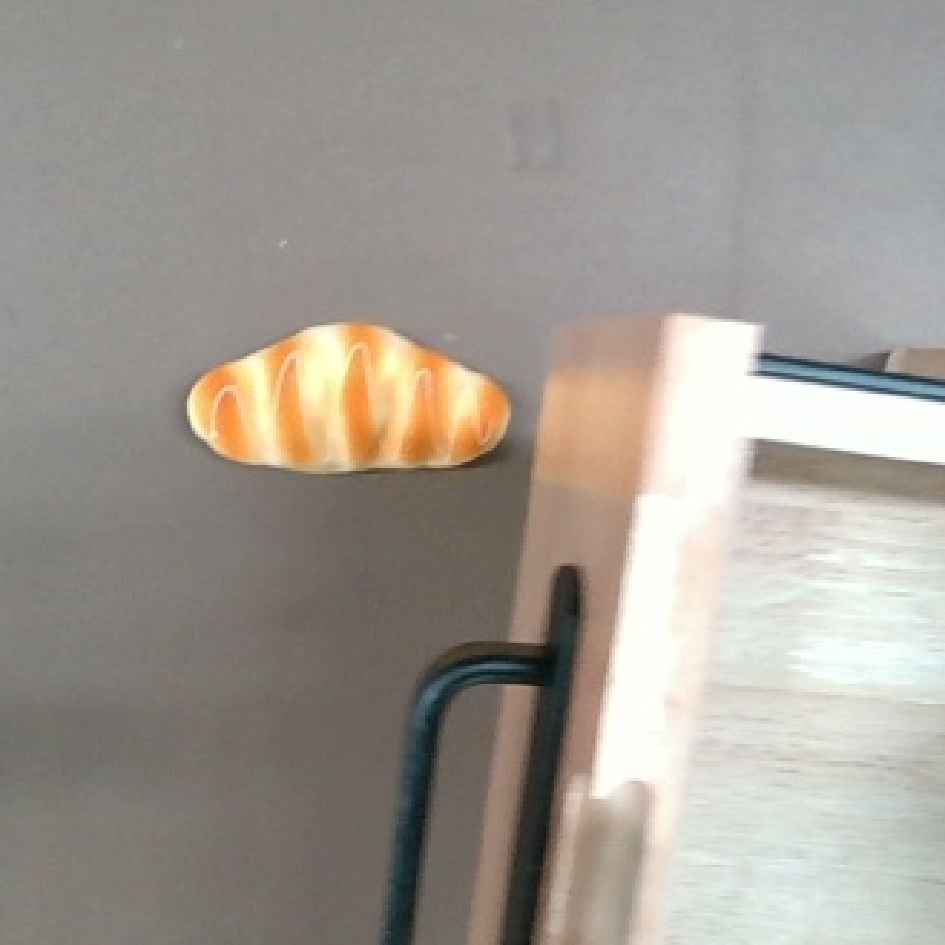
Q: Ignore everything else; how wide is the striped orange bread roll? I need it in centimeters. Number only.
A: 6.1
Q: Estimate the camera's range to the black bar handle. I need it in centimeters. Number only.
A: 25.2
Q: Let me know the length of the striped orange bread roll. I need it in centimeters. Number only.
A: 13.3
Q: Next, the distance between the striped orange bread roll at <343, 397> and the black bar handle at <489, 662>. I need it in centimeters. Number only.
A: 23.7
